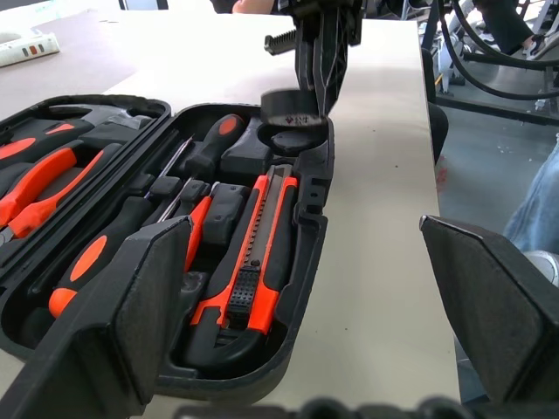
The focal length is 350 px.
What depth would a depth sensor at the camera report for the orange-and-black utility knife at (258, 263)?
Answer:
~18.3 cm
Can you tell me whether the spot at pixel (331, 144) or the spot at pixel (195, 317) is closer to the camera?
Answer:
The spot at pixel (195, 317)
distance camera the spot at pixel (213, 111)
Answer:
~31.7 cm
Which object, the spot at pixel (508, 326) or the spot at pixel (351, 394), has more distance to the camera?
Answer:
The spot at pixel (351, 394)
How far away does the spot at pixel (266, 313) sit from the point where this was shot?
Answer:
~15.8 cm
